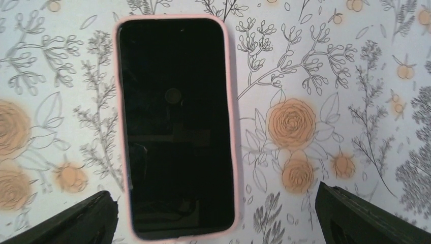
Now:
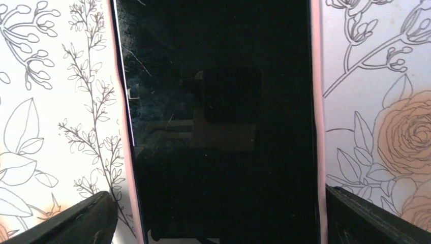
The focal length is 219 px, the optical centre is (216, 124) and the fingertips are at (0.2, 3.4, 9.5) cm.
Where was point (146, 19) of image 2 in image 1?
[135, 50]
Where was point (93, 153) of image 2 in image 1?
[95, 128]
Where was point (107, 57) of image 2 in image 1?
[110, 70]
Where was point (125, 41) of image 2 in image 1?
[123, 62]
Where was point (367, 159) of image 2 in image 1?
[263, 136]
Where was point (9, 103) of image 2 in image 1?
[42, 94]
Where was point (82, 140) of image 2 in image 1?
[89, 119]
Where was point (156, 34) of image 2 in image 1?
[141, 59]
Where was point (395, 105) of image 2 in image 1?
[277, 106]
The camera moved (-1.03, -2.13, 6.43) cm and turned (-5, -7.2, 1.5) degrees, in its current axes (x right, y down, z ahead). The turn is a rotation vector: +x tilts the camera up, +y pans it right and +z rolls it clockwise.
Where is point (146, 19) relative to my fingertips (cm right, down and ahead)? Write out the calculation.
In image 1: (135, 50)
Lens distortion: small
With the camera's turn undone = (135, 50) rotated by (5, 7.2, -1.5) degrees = (161, 33)
Disparity in x = 161 − 146 = 15 px
Pixels from centre = 161 − 216 = -55 px
Depth = (focal length × move right − pixels from centre × move ahead) ÷ disparity = (219 × (-1.03) − (-55) × 6.43) ÷ 15 = (-225.57 − (-353.65)) ÷ 15 = 128.08 ÷ 15 = 8.5 cm
Right of the camera = (x − centre x) × depth ÷ focal length = (146 − 216) × 8.5 ÷ 219 = -2.7 cm
Down from the camera = (y − centre y) × depth ÷ focal length = (19 − 124) × 8.5 ÷ 219 = -4.1 cm
Offset = (right, down, depth) − fingertips = (-2.7, -4.1, 8.5) − (0.2, 3.4, 9.5) = (-2.9, -7.5, -1.0) cm
If I closed now, would that point be between the fingertips? no
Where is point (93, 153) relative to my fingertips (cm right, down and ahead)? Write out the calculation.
In image 1: (95, 128)
Lens distortion: small
With the camera's turn undone = (95, 128) rotated by (5, 7.2, -1.5) degrees = (129, 112)
Disparity in y = 112 − 153 = -41 px
Pixels from centre = 112 − 124 = -12 px
Depth = (focal length × move down − pixels from centre × move ahead) ÷ disparity = (219 × (-2.13) − (-12) × 6.43) ÷ (-41) = (-466.47 − (-77.16)) ÷ (-41) = -389.31 ÷ (-41) = 9.5 cm
Right of the camera = (x − centre x) × depth ÷ focal length = (93 − 216) × 9.5 ÷ 219 = -5.3 cm
Down from the camera = (y − centre y) × depth ÷ focal length = (153 − 124) × 9.5 ÷ 219 = 1.3 cm
Offset = (right, down, depth) − fingertips = (-5.3, 1.3, 9.5) − (0.2, 3.4, 9.5) = (-5.5, -2.1, 0.0) cm
If I closed now, would that point be between the fingertips? no
